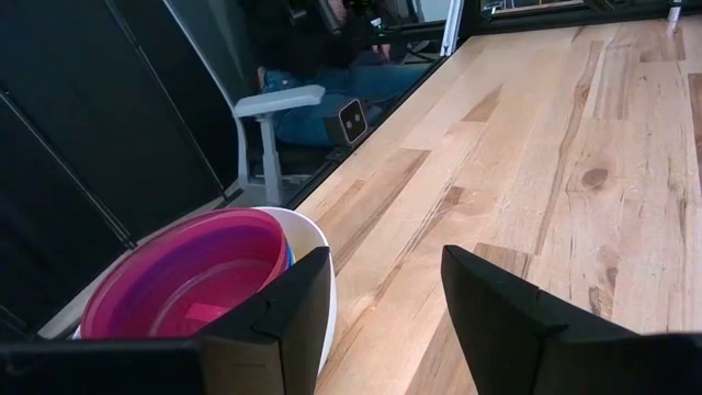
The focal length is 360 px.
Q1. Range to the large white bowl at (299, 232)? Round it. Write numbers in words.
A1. Twenty-six centimetres

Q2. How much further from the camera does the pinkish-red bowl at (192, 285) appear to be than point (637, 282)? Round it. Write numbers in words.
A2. Four centimetres

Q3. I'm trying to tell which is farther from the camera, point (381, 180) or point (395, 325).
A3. Point (381, 180)

